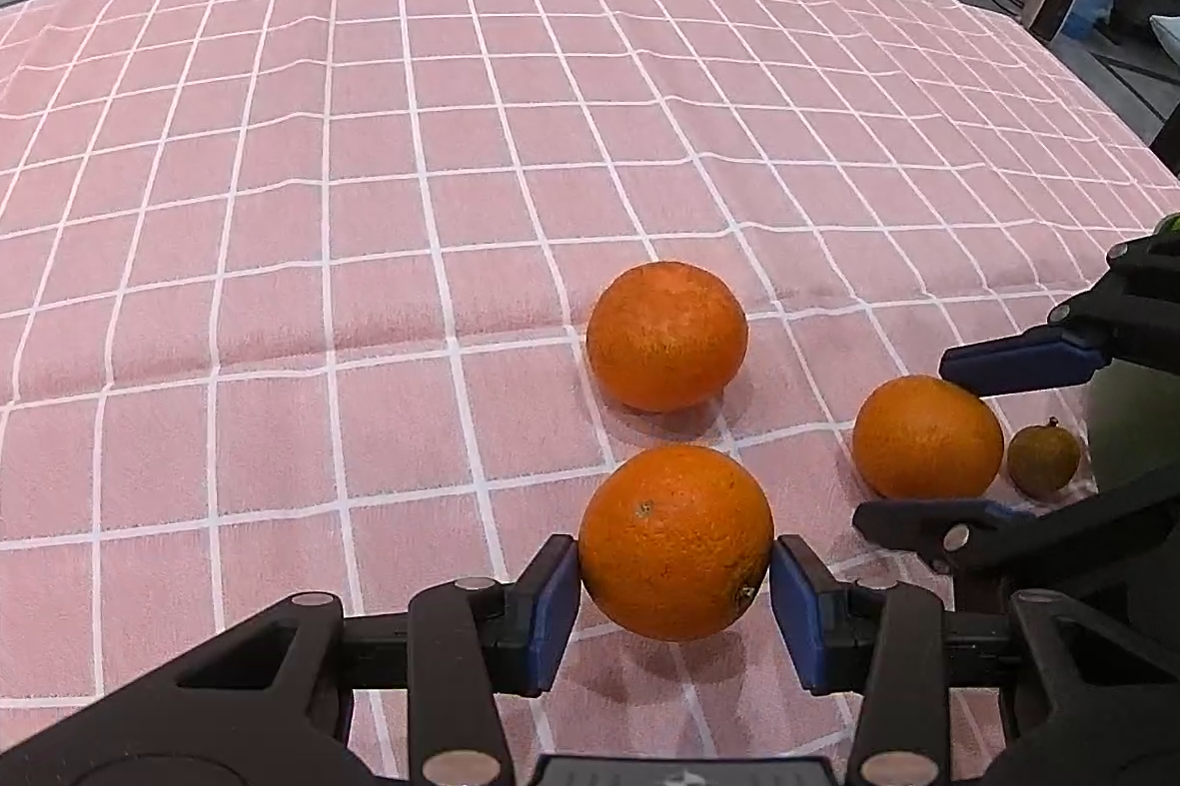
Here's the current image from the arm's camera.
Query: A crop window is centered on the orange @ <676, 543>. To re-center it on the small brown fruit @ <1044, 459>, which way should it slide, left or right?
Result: Right
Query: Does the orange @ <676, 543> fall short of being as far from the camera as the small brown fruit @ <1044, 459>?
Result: Yes
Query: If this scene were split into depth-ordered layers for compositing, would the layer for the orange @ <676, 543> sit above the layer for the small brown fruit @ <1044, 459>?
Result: Yes
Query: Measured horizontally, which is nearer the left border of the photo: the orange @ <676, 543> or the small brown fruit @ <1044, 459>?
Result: The orange
